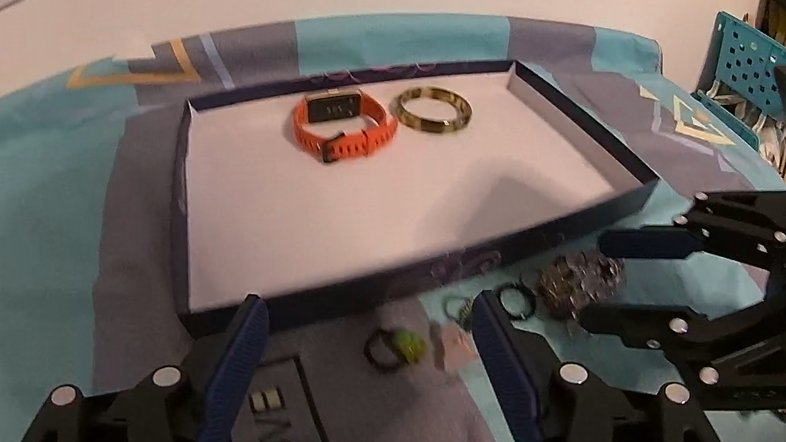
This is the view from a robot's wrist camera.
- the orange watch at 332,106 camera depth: 11.0 inches
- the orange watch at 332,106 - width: 2.7 inches
